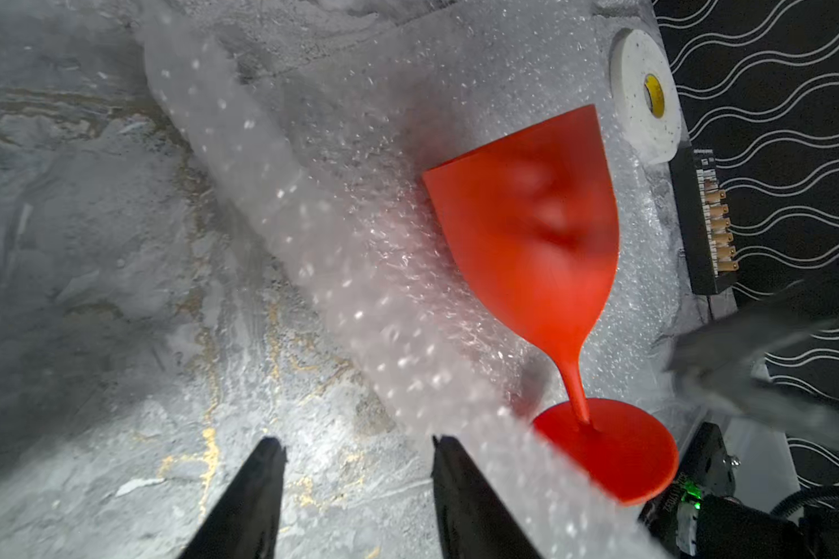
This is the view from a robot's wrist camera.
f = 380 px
How far apart are the jaw tips and the bubble wrap at (315, 144)? Measure in metres. Digits only.
0.135

To get the white tape roll straight ahead of the gripper, up or down in its camera view?
up

Quick one: lateral offset from the jaws to the white tape roll? Measure in metres.
0.277 to the right

How far should I advance the hand so its fingertips are level with the white tape roll? Measure in metres. Digits only.
0.340

